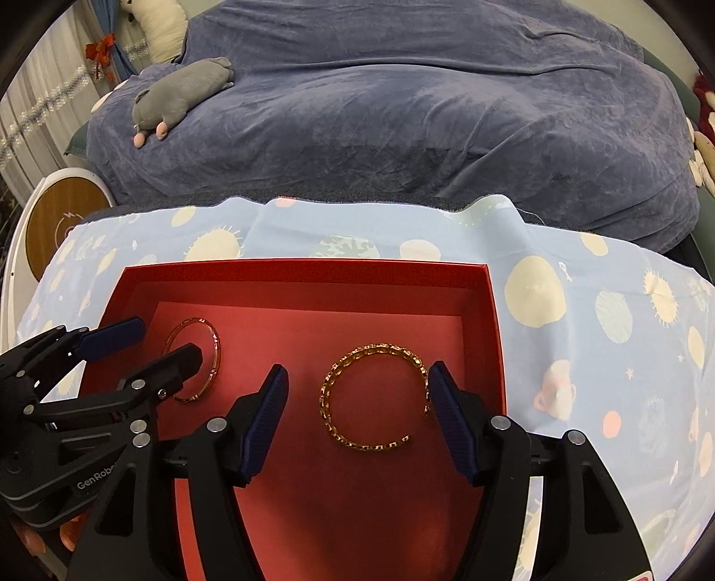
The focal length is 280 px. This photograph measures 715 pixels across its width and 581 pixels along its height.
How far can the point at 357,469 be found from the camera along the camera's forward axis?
4.86 inches

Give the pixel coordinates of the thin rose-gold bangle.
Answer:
(216, 355)

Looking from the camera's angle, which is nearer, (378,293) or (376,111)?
(378,293)

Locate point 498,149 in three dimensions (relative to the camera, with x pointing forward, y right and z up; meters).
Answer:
(0.484, 0.307, 0.333)

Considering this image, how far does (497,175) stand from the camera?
0.54 meters

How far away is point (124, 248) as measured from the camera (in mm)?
247

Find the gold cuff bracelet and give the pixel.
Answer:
[373, 398]

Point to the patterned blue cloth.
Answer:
[603, 313]

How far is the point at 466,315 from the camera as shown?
148 mm

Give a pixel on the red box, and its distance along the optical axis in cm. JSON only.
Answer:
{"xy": [304, 268], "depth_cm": 14.0}

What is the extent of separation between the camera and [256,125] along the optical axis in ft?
1.84

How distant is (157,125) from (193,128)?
187 mm

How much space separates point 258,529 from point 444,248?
0.22 metres

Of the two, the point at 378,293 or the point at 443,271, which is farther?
the point at 378,293

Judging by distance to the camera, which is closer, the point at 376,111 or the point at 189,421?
the point at 189,421

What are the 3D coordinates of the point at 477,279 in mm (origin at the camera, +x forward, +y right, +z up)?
(129, 59, 11)

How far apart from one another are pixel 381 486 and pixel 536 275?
0.497ft

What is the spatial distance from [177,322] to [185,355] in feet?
0.25

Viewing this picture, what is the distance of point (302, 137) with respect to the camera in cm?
56.1

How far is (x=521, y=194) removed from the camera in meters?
0.56

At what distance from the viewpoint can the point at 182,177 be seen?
0.67m
